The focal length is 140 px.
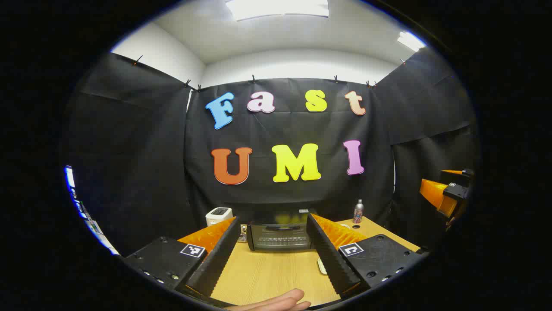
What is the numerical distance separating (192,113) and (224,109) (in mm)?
275

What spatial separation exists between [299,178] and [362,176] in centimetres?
47.5

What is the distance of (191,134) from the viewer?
0.882 meters

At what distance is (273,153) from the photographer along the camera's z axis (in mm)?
920

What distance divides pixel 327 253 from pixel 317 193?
84.4cm

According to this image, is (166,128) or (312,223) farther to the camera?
(166,128)

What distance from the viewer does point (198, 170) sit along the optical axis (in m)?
0.874

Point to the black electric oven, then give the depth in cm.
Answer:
(280, 236), 47.3 cm

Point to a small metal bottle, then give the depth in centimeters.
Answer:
(358, 211), 63.3 centimeters

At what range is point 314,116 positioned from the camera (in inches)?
37.48

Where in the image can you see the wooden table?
[267, 276]

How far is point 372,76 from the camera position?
1.006 metres

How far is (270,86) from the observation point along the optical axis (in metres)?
0.966

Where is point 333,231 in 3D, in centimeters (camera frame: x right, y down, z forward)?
(5.1, 7.2, 9.6)

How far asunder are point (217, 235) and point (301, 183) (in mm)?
825

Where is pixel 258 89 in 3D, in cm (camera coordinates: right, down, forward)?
(-12.3, -61.5, 96.1)

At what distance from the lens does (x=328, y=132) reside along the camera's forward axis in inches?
37.17

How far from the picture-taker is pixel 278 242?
47.6cm

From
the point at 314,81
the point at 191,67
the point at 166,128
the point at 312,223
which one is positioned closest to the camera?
the point at 312,223

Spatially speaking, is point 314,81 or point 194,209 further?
point 314,81

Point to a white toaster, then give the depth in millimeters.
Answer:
(218, 214), 630 millimeters
